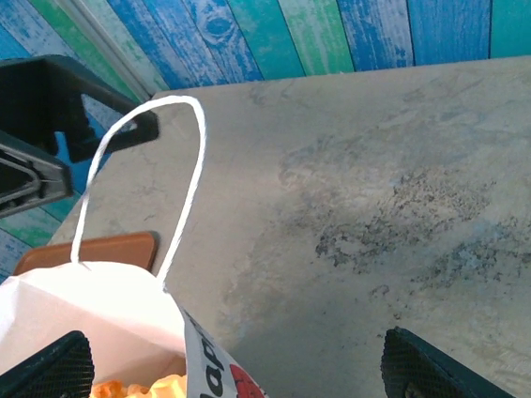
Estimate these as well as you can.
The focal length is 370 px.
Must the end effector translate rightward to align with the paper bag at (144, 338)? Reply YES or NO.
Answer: NO
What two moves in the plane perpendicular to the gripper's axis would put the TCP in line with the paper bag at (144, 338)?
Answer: 7.4cm to the left, 14.8cm down
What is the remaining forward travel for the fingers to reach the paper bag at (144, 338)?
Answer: 15.0cm
